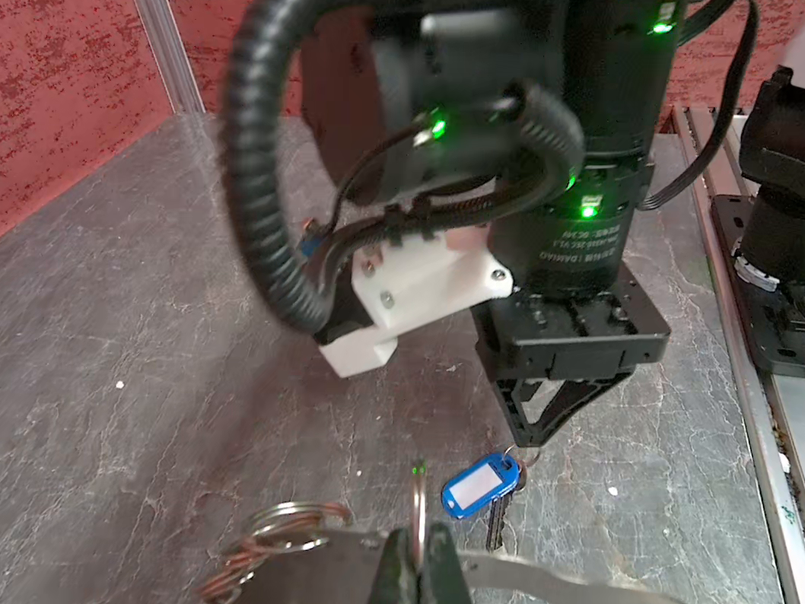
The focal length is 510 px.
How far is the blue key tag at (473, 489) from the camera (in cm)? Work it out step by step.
Real span ≈ 5.0 cm
Endpoints: (445, 508), (517, 461)
Apparent span = √((517 − 445)² + (508 − 461)²) = 86 px
Depth = focal length × real span ÷ apparent span = 510 × 5.0 ÷ 86 = 29.7 cm
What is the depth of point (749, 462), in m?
0.297
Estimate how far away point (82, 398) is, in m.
0.376
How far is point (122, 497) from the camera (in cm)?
31.3
